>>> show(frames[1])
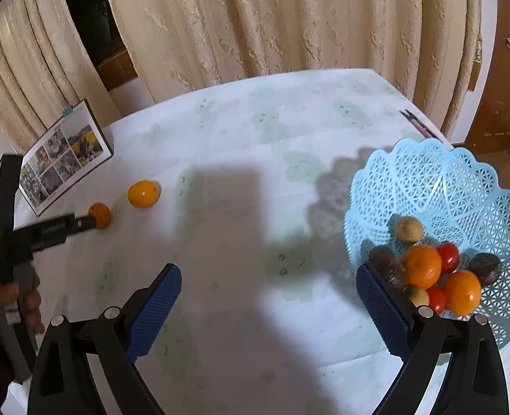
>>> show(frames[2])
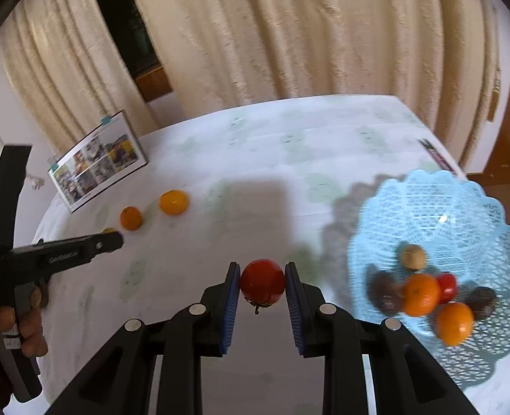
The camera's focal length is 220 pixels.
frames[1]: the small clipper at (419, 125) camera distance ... 26.2 cm
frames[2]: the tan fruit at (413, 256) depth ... 15.3 cm
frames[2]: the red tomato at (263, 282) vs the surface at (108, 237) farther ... the surface at (108, 237)
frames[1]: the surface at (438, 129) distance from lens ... 65.3 cm
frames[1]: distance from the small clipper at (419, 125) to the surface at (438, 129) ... 67.2 cm
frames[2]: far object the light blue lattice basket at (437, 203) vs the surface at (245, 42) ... the surface at (245, 42)
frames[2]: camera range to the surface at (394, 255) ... 17.6 cm
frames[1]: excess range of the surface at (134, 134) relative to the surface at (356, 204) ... 25.3 cm
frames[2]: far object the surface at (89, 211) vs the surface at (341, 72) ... the surface at (341, 72)
